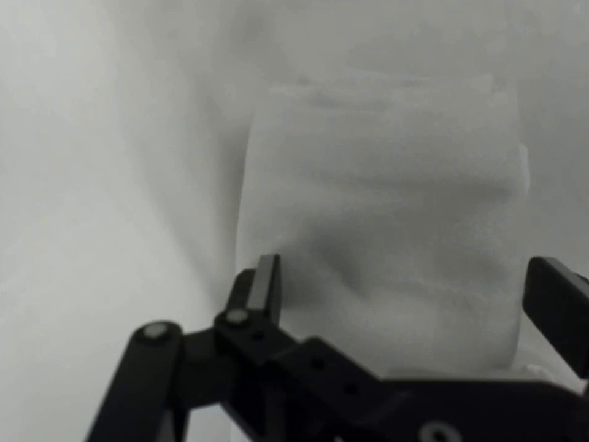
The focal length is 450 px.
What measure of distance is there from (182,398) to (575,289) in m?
0.115

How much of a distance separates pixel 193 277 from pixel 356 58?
0.118 metres

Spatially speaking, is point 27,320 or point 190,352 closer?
point 190,352

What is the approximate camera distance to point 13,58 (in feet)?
0.655

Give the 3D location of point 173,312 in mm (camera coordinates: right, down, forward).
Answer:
(-55, 42, 211)

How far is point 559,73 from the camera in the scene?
0.169m

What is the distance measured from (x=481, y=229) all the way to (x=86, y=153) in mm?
167

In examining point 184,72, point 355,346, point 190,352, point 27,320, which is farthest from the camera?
point 27,320

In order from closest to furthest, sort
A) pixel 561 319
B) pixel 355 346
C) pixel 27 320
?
pixel 561 319
pixel 355 346
pixel 27 320

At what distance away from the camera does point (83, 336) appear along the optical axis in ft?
0.721

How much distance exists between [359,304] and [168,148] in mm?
106

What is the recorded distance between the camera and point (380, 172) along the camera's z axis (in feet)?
0.491

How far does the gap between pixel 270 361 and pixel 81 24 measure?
0.171 m

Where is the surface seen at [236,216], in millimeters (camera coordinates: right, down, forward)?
(-25, -2, 198)

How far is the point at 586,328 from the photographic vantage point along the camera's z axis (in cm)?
12.3

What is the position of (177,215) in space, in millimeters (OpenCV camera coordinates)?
(-51, -2, 202)

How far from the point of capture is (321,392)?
0.083 metres

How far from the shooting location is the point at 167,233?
0.670 ft

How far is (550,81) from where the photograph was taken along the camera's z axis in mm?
170

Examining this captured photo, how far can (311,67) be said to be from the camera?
18.2cm

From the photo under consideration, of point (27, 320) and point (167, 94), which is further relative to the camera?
point (27, 320)

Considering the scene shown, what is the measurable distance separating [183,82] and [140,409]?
143 mm

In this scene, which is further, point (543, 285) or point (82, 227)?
point (82, 227)
